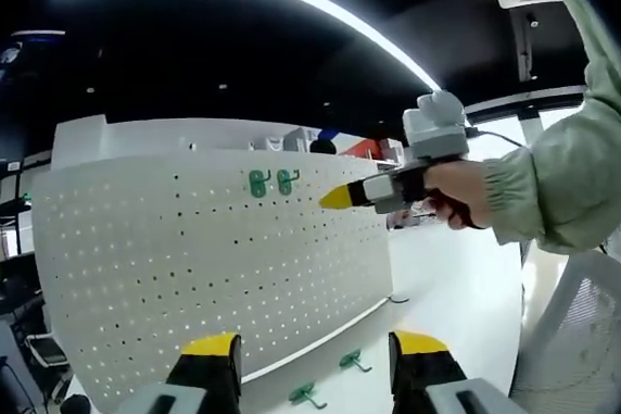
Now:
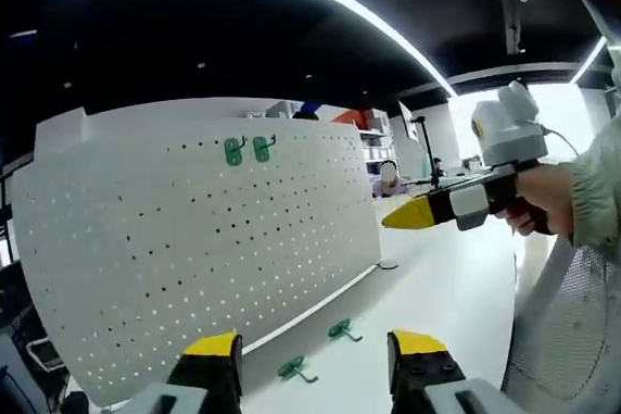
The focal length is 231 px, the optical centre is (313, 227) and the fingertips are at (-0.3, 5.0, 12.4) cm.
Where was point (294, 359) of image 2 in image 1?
[305, 385]
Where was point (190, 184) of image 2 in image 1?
[215, 212]
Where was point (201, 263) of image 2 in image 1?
[220, 289]
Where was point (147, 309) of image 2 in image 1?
[162, 328]
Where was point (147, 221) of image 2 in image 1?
[170, 243]
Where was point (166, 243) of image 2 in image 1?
[188, 268]
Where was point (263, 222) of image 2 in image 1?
[281, 253]
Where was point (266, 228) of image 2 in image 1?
[284, 259]
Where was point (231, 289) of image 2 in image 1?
[248, 316]
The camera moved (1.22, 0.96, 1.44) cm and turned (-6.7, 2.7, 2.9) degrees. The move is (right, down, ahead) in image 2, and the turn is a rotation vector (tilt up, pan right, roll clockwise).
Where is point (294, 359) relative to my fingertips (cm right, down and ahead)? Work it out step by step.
Same point in image 1: (305, 385)
Lens distortion: too large to triangulate
Estimated depth: about 28.1 cm
Right of the camera: about -2.6 cm
Down from the camera: about 18.2 cm
Offset = (right, down, depth) - fingertips = (-2.6, 18.2, 28.1) - (-0.3, 5.0, 12.4) = (-2.3, 13.2, 15.7) cm
Between the fingers? no
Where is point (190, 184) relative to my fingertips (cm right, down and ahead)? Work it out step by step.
Same point in image 1: (215, 212)
Lens distortion: too large to triangulate
Estimated depth: about 28.0 cm
Right of the camera: about -16.8 cm
Down from the camera: about -6.0 cm
Offset = (right, down, depth) - fingertips = (-16.8, -6.0, 28.0) - (-0.3, 5.0, 12.4) = (-16.5, -11.0, 15.6) cm
Between the fingers? no
